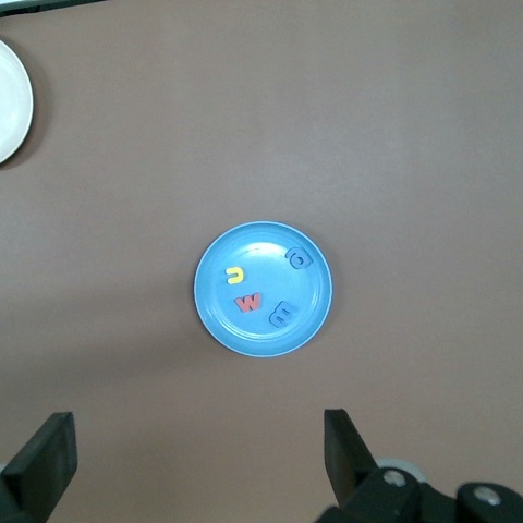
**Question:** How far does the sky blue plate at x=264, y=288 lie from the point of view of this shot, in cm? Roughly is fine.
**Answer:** About 63 cm

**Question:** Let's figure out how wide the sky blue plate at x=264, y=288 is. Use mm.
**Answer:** About 199 mm

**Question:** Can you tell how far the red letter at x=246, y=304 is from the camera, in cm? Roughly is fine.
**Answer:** About 63 cm

